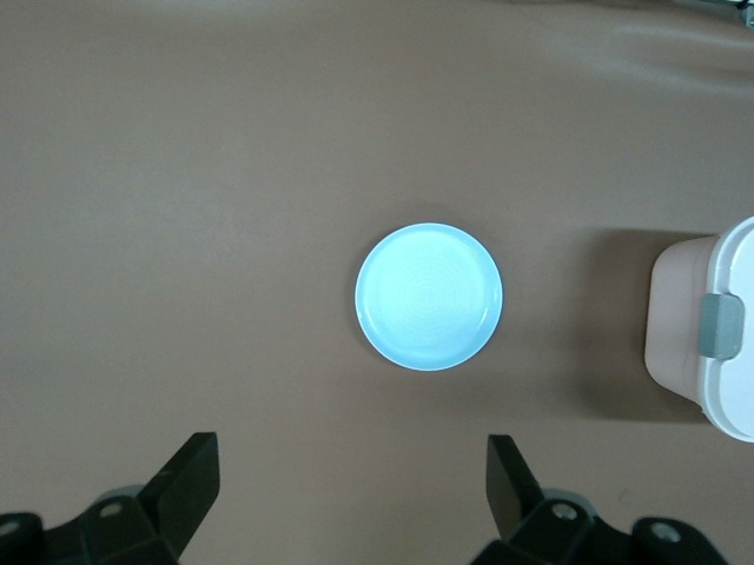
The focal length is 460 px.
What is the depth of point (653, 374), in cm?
59.3
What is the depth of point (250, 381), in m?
0.583
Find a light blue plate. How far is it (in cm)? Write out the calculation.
Position in the image: (428, 283)
Endpoints: (376, 349), (480, 245)
Size in pixels = √((480 − 376)² + (349 − 245)²) = 147 px
Actual size ≈ 18.6 cm
Depth = focal length × actual size ÷ size in pixels = 460 × 18.6 ÷ 147 = 58.2 cm
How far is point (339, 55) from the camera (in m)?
0.572
